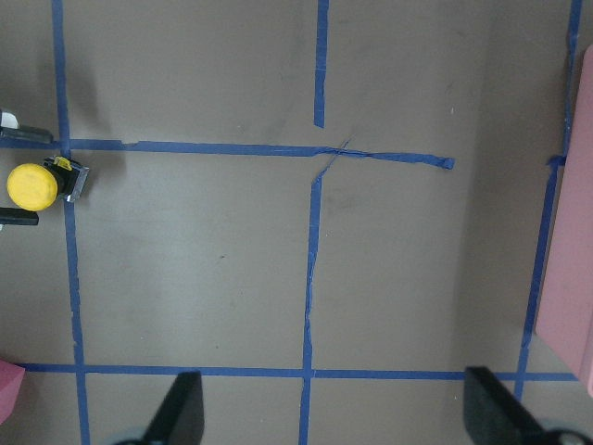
Operator: the depth at point (3, 299)?
Robot: 44.6 cm
Operator: Camera-to-point (469, 286) range?
Robot: 45.4 cm
Operator: Camera-to-point (43, 32) range?
Robot: 39.4 cm
Operator: So how far away from us is point (231, 199) in this picture?
Robot: 43.0 cm
Operator: If I'm looking through this camera, how far away is point (79, 383)?
Robot: 46.7 cm
Operator: How far is it from point (3, 299) over to point (258, 376)?
Robot: 27.9 cm
Operator: What distance separates point (258, 376) from the camera?
Robot: 47.0 cm
Operator: How distant is point (469, 286) from point (79, 383)?
Robot: 43.3 cm
